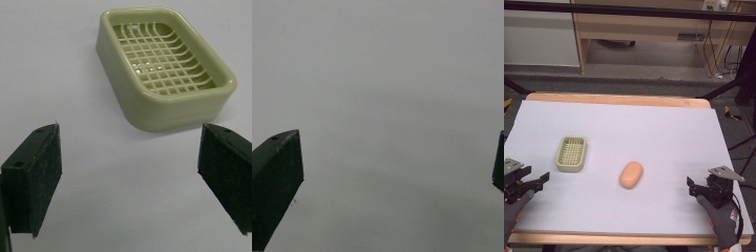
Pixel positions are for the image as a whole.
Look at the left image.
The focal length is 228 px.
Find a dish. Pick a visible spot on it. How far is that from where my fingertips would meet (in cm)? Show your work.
Where the fingertips would meet: pixel (127, 139), depth: about 11.2 cm
Dish: pixel (166, 67), depth: about 20.4 cm
Ahead = object depth - fingertip depth = 20.4 - 11.2 = 9.2 cm
Right of the fingertips: about 4.3 cm
Down from the fingertips: about -5.9 cm
Distance = sqrt(ahead^2 + right^2 + down^2) = sqrt(9.2^2 + 4.3^2 + (-5.9)^2) = 11.7 cm
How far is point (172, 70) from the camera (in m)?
0.196
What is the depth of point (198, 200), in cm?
14.7
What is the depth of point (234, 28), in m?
0.283
